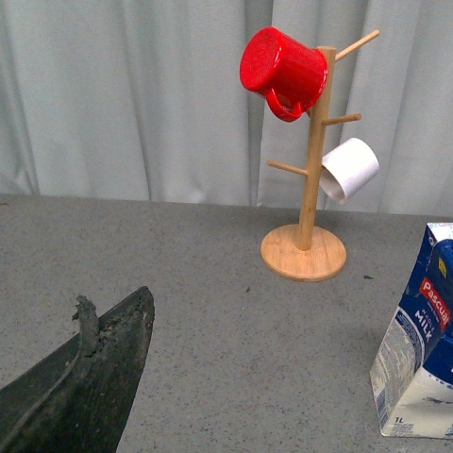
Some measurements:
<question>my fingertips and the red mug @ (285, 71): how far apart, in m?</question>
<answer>0.322</answer>
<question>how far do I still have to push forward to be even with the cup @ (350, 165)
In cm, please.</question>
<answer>39.3</answer>
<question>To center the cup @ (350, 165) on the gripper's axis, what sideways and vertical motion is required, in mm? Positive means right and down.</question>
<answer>[92, 105]</answer>
